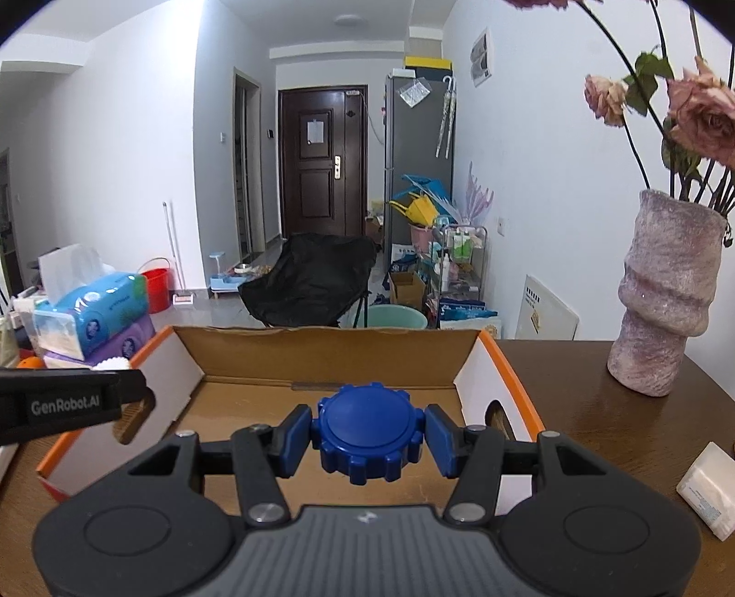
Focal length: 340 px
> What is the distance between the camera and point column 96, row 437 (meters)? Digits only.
0.19
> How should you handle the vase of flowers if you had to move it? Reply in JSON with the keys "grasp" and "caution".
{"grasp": "hold the vase body firmly, not the flower stems", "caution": "keep it upright and move slowly so it doesn't tip or get knocked"}
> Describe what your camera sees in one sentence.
Your black gripper is holding a blue, ridged round cap in front of an open cardboard box on a dark brown table, with a vase of flowers to the right and a home interior with a dark door behind.
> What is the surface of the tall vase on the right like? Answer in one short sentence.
It looks rough and mottled, like weathered stone.
